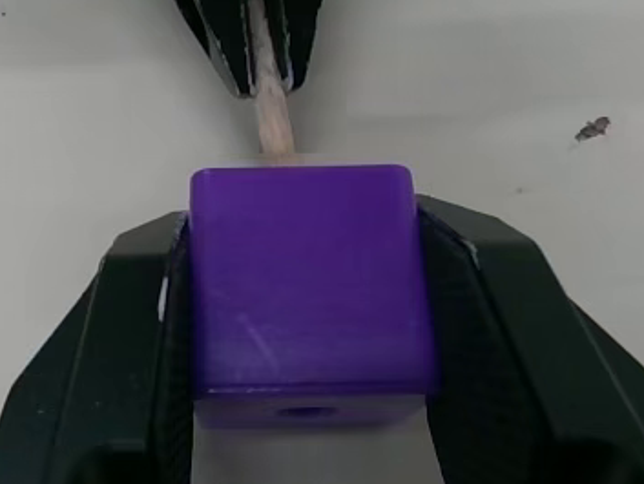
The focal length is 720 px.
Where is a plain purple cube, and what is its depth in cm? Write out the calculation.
Location: (312, 329)
Edge pixels: (309, 166), (316, 424)
Apparent size = √((316 - 309)² + (424 - 166)²) = 258 px
Actual size ≈ 3.1 cm
Distance from the camera = focal length × actual size / apparent size = 720 × 3.1 / 258 = 8.7 cm
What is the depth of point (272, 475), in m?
0.094
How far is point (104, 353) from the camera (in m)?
0.065
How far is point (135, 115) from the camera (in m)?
0.120
